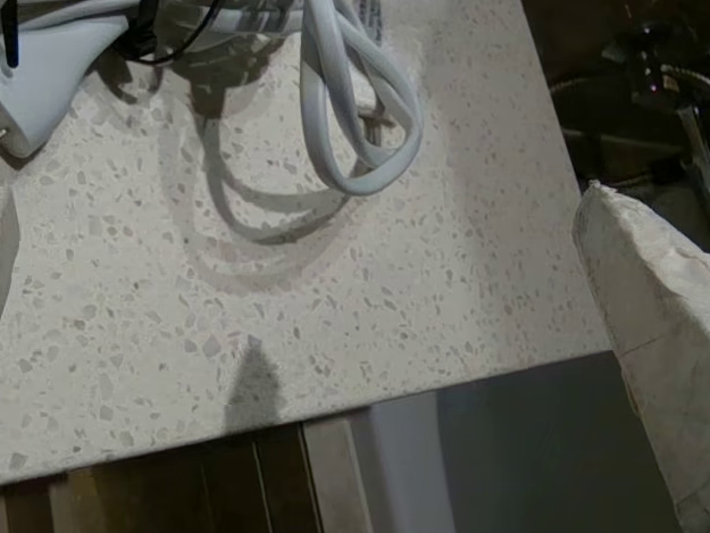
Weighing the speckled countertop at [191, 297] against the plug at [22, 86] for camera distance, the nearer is the plug.
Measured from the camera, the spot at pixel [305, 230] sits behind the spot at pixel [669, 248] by 14 centimeters.
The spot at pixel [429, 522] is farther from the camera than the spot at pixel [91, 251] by 39 centimeters.
